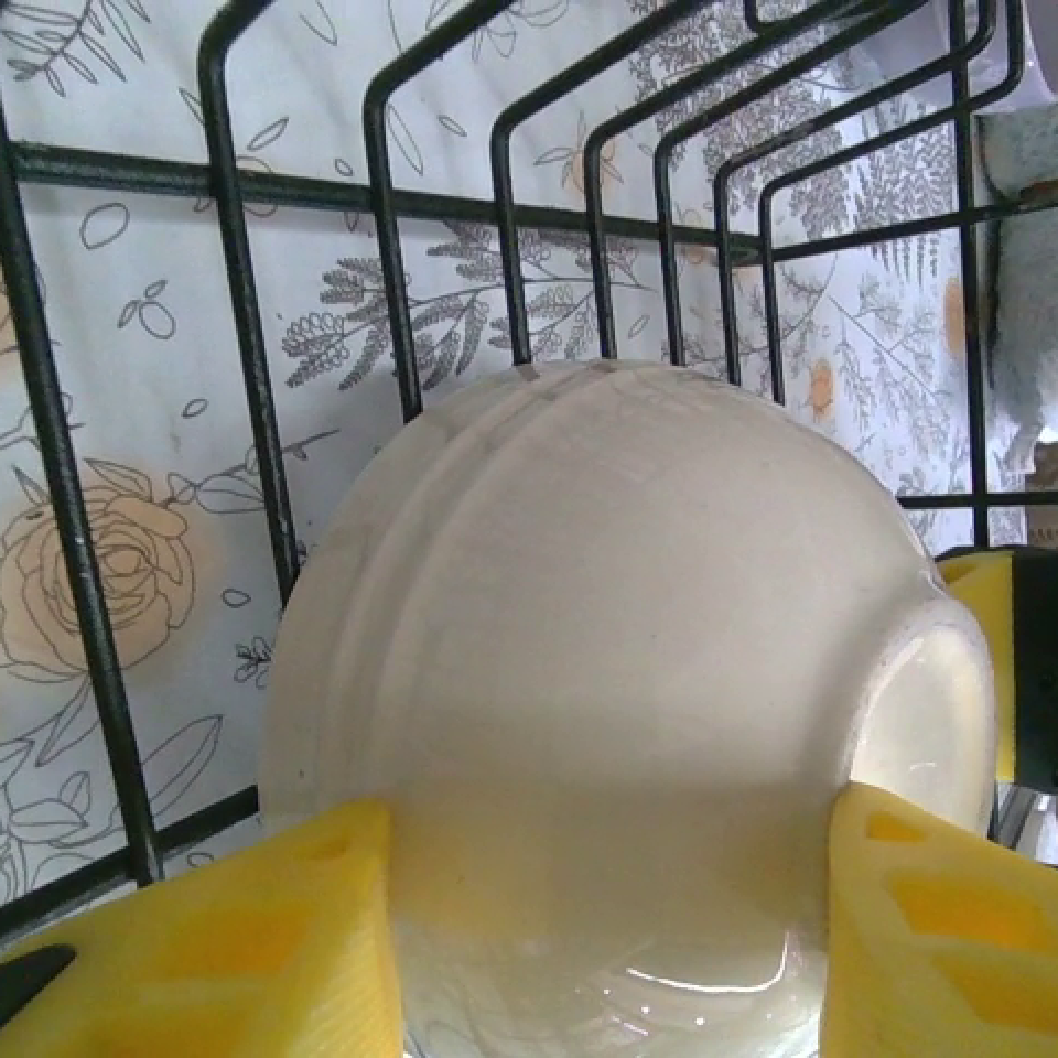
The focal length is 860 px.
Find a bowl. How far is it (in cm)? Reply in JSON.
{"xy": [611, 618], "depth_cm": 9.1}
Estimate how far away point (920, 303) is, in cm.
39.2
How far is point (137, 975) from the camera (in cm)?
6.3
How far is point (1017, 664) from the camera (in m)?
0.212
